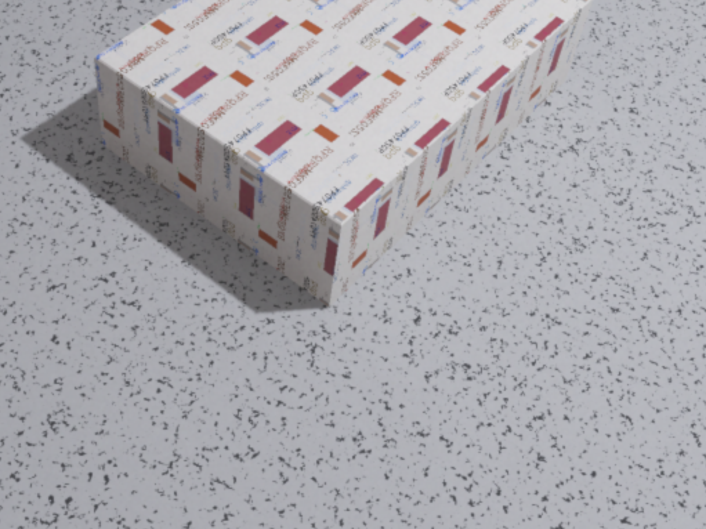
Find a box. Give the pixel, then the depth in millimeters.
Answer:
[339,82], 548 millimeters

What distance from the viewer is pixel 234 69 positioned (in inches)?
21.49

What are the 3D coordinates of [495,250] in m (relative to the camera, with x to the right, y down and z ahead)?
(0.073, -0.007, 0.575)

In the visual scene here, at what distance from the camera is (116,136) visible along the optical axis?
575mm

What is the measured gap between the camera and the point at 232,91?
537mm

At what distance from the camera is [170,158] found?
21.79 inches

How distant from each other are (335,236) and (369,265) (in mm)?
58

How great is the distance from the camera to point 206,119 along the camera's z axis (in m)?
0.524

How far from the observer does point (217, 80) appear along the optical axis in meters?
0.540

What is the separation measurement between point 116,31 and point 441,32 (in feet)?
0.639

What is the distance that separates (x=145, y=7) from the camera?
0.661m

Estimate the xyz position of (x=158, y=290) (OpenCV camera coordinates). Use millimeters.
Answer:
(-93, 13, 538)

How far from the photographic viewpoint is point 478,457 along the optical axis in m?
0.502

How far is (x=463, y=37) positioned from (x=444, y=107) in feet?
0.175

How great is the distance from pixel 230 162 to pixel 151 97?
2.00 inches
